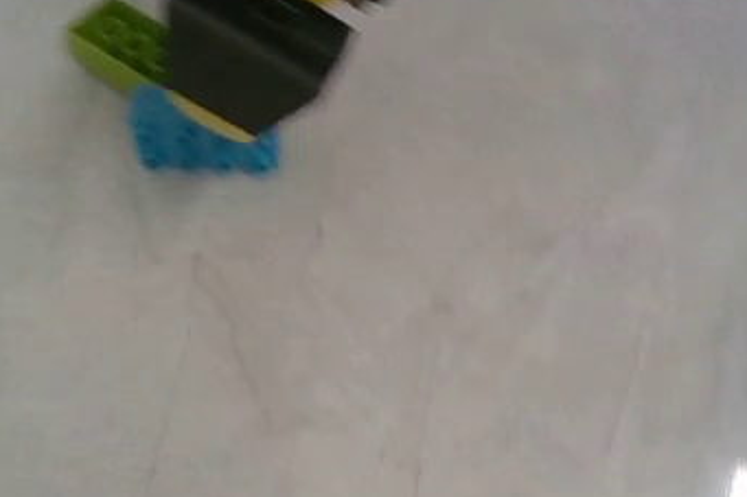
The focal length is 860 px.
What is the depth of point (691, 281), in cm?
36.8
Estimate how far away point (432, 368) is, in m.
0.347
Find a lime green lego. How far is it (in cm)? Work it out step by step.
Pixel: (117, 40)
Edge pixels: (100, 77), (143, 13)
Size in pixels = √((143 − 100)² + (77 − 13)²) = 77 px
Real size ≈ 3.7 cm
Depth = focal length × real size / size in pixels = 860 × 3.7 / 77 = 41.3 cm
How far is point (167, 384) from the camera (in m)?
0.342
